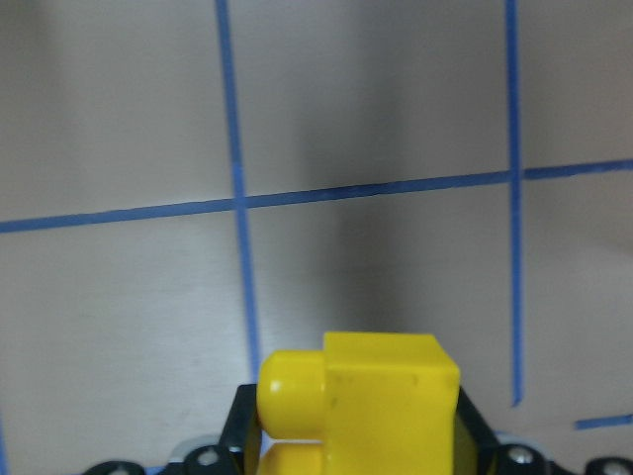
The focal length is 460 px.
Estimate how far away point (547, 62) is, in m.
0.39
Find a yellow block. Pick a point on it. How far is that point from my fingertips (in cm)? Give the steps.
Where the fingertips would meet: at (354, 403), depth ≈ 16.0 cm
Yellow block: at (374, 396), depth ≈ 12.7 cm
Forward = object depth - fingertip depth = 12.7 - 16.0 = -3.3 cm
Right of the fingertips ≈ 0.3 cm
Down from the fingertips ≈ -1.4 cm
Total distance = √(forward² + right² + down²) = √((-3.3)² + 0.3² + (-1.4)²) = 3.6 cm
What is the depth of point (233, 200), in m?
0.40
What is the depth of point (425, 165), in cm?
39.9
